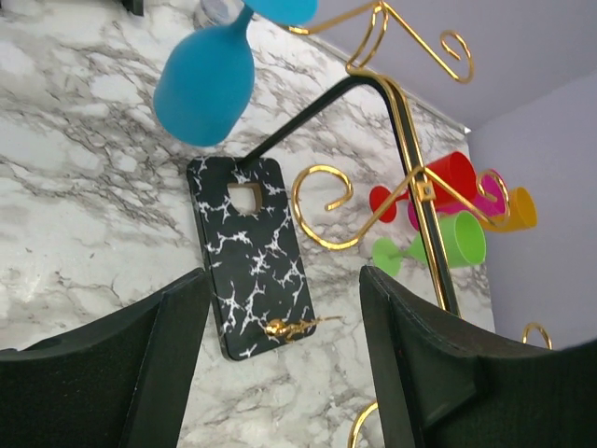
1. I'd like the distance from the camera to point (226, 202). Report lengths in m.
around 0.479 m
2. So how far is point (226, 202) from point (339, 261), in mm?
around 217 mm
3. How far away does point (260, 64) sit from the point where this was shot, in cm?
around 60.3 cm
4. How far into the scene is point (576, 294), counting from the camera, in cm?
around 74.8 cm
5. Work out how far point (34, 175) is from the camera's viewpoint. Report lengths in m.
around 0.375 m
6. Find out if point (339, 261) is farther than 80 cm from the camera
no
